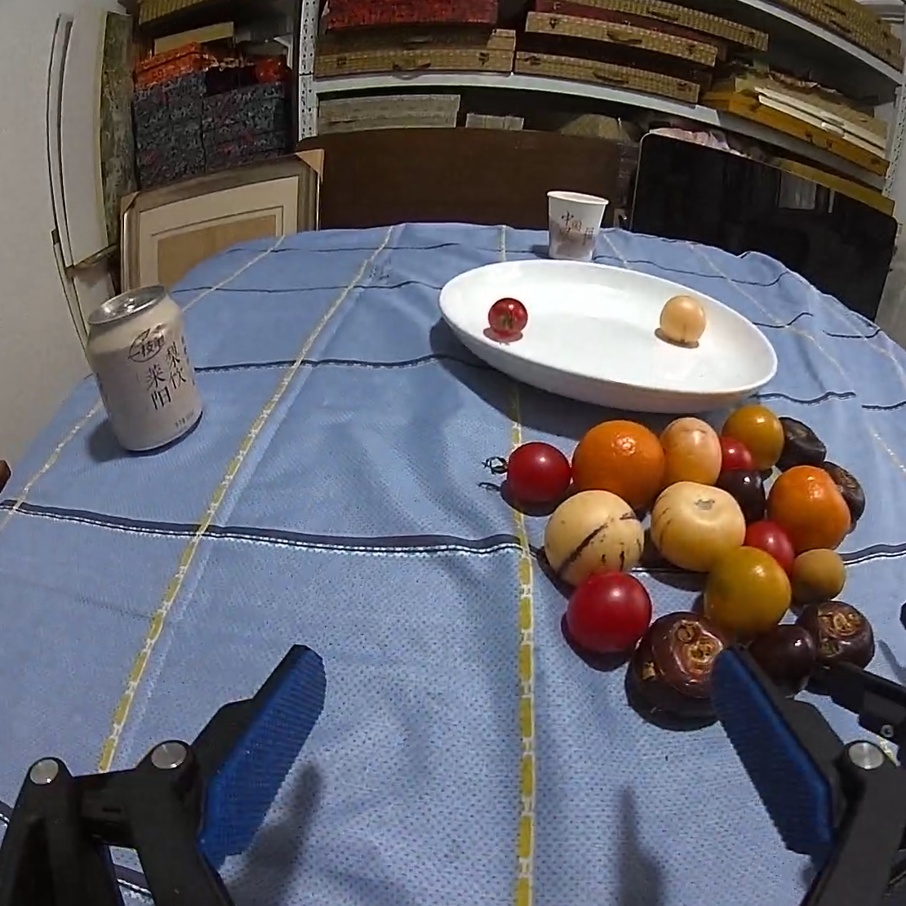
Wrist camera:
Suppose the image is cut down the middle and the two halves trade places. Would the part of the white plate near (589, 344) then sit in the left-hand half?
yes
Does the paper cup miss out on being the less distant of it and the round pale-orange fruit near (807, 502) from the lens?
yes
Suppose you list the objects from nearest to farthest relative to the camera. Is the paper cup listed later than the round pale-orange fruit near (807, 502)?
yes
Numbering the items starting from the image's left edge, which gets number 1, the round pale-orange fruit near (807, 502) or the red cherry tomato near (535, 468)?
the red cherry tomato
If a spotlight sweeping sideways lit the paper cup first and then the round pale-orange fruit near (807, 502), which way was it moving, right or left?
right
